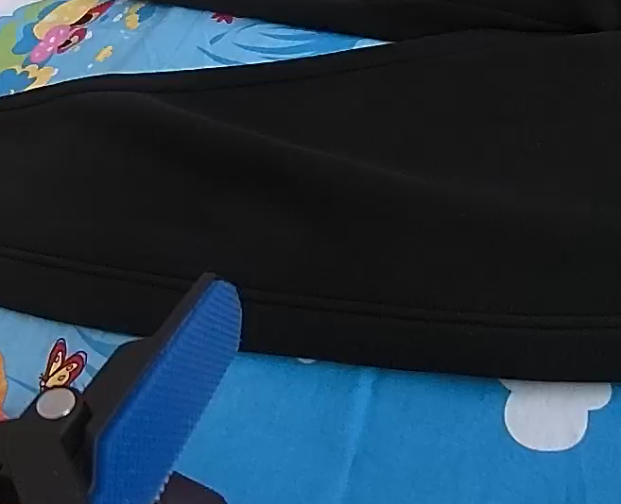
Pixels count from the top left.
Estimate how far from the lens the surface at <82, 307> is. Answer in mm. 310 millimeters
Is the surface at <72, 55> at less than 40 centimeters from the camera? no
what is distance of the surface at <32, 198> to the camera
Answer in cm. 36.2 centimeters
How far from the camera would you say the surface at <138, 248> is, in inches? 12.7 inches
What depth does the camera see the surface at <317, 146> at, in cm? 34.0 centimeters
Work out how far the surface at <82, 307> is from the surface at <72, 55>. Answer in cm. 28.9 centimeters
